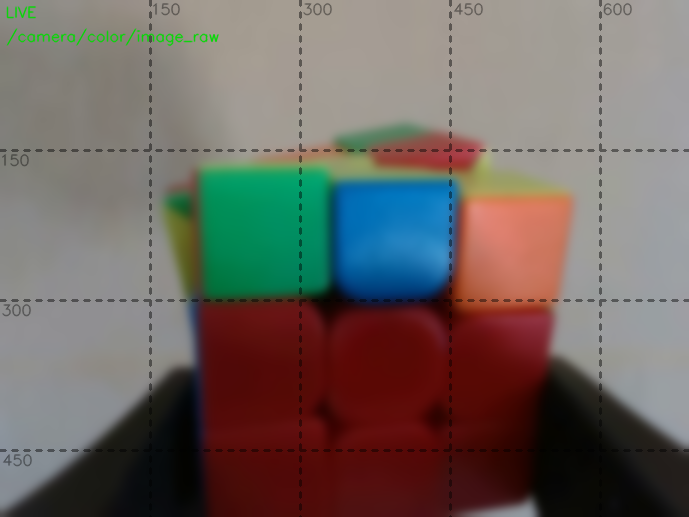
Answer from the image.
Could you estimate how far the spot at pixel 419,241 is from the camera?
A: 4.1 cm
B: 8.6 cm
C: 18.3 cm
B
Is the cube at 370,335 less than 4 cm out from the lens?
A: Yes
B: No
B
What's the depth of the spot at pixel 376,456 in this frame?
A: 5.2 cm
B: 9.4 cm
B
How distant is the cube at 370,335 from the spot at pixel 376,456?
1.9 cm.
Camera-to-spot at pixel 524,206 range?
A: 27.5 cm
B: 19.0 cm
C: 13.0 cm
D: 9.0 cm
D
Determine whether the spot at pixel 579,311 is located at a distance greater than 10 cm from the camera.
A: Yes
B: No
A
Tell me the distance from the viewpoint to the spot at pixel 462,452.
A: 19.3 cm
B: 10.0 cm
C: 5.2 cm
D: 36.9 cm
B
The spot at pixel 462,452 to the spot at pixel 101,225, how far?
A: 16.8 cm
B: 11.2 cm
A
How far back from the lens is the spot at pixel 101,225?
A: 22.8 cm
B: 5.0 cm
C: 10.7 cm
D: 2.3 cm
A
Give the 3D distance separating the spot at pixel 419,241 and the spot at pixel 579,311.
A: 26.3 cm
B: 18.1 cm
B
